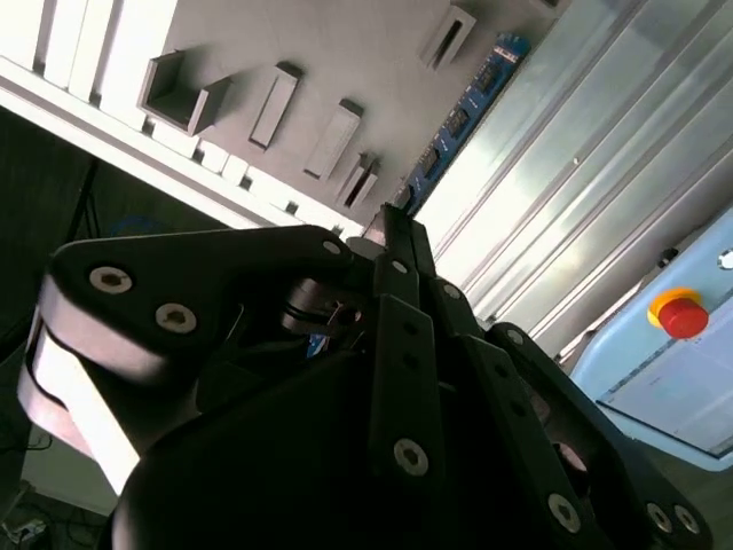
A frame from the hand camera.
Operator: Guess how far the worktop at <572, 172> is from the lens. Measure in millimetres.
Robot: 329 mm, roughly.
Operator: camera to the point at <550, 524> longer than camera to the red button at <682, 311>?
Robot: no
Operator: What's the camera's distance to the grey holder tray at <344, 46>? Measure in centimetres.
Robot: 28.9 cm, roughly.
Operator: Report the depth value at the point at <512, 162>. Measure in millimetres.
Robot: Depth: 327 mm.
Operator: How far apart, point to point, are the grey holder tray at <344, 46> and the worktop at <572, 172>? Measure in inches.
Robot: The distance is about 7.2 in.
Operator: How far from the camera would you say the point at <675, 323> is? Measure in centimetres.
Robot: Looks like 31.9 cm.
